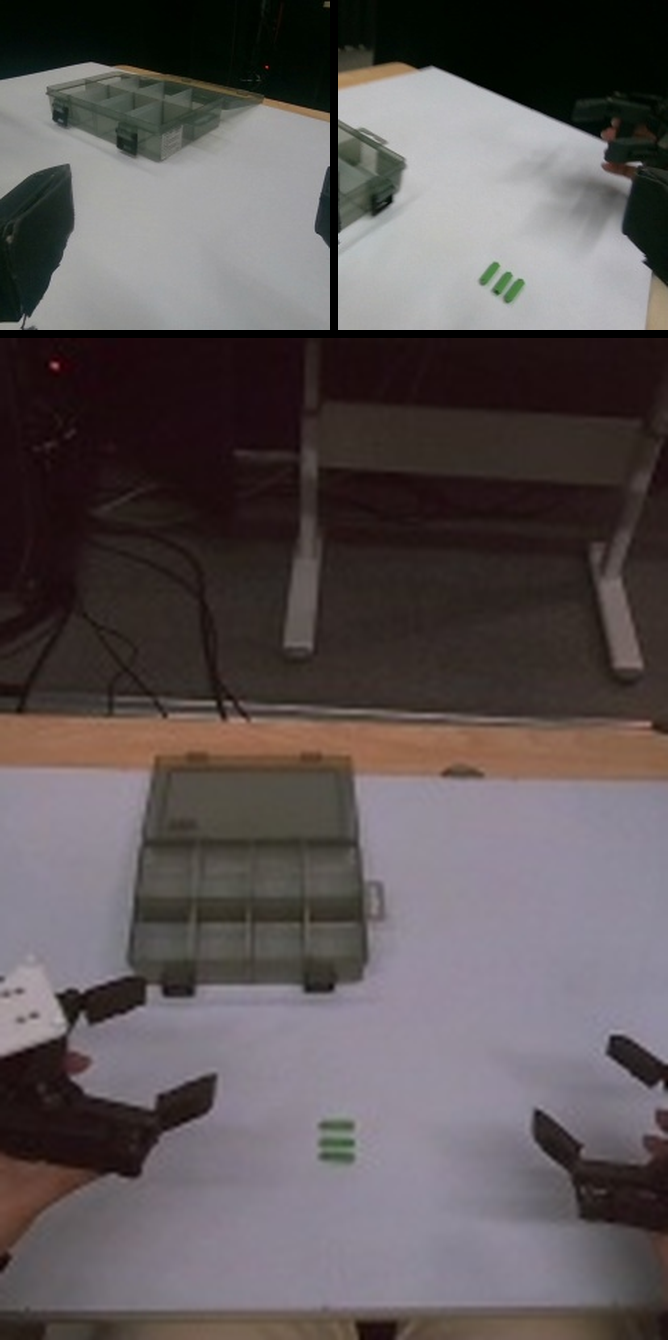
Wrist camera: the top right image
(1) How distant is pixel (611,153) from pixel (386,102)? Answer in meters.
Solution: 0.344 meters.
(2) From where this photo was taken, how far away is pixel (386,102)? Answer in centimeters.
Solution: 46.5 centimeters.
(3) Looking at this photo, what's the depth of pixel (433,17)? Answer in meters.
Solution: 1.004 meters.
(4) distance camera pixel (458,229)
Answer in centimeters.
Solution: 29.4 centimeters.
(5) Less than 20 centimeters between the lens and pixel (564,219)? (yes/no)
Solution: No.
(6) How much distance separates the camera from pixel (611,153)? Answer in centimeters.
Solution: 30.4 centimeters.
